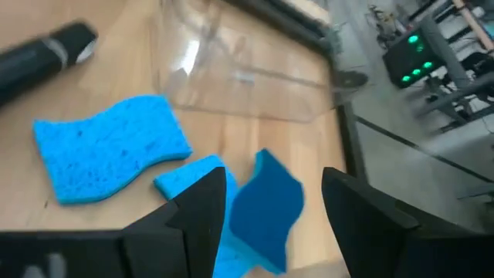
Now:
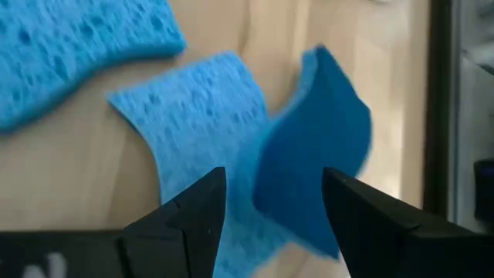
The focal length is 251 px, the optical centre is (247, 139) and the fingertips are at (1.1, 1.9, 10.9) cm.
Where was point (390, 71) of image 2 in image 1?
[317, 160]
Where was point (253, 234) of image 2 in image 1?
[233, 255]
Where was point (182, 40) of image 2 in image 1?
[190, 150]
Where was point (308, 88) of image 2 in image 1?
[258, 171]
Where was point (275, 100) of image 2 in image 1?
[241, 181]
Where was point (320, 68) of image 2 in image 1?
[265, 161]
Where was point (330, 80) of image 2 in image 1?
[272, 167]
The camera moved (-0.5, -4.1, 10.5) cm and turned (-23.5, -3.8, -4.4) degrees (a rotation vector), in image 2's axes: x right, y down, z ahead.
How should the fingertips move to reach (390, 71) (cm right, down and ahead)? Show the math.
Same point in image 1: (317, 160)
Lens distortion: small
Corrected for the turn = (317, 160) rotated by (23.5, 3.8, 4.4) degrees = (342, 60)
Shift in x = 342 - 390 = -48 px
Pixels from centre = 342 - 247 = 95 px
Depth = (focal length * move right - pixels from centre * move ahead) / shift = (251 * (-0.5) - 95 * 10.5) / (-48) = (-125.5 - 997.5) / (-48) = -1123 / (-48) = 23.4 cm
Right of the camera ≈ 13.5 cm
Down from the camera ≈ -6.4 cm
Offset = (right, down, depth) - fingertips = (13.5, -6.4, 23.4) - (1.1, 1.9, 10.9) = (12.4, -8.3, 12.5) cm
Is that point where the fingertips would close? no
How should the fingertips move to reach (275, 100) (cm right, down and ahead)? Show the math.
Same point in image 1: (241, 181)
Lens distortion: small
Corrected for the turn = (241, 181) rotated by (23.5, 3.8, 4.4) degrees = (259, 77)
Shift in y = 77 - 100 = -23 px
Pixels from centre = 77 - 139 = -62 px
Depth = (focal length * move down - pixels from centre * move ahead) / shift = (251 * (-4.1) - (-62) * 10.5) / (-23) = (-1029.1 - (-651)) / (-23) = -378.1 / (-23) = 16.4 cm
Right of the camera = (x - centre x) * depth / focal length = (275 - 247) * 16.4 / 251 = 1.8 cm
Down from the camera = (y - centre y) * depth / focal length = (100 - 139) * 16.4 / 251 = -2.5 cm
Offset = (right, down, depth) - fingertips = (1.8, -2.5, 16.4) - (1.1, 1.9, 10.9) = (0.7, -4.4, 5.5) cm
Is that point where the fingertips would close? no
